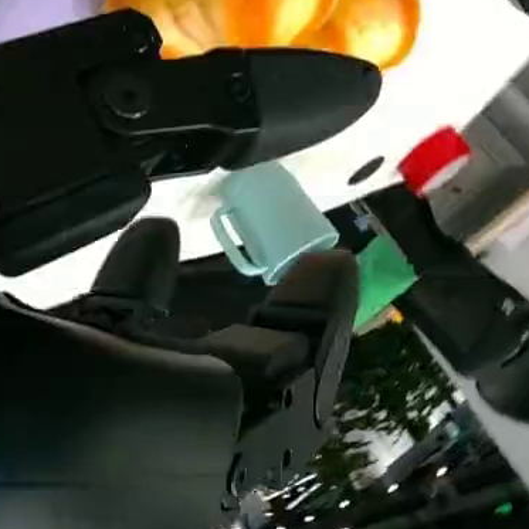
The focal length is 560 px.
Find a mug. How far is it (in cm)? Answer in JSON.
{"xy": [268, 209], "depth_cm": 47.2}
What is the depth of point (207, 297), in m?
1.02
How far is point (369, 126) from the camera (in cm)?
58.7
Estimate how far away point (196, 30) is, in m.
0.22
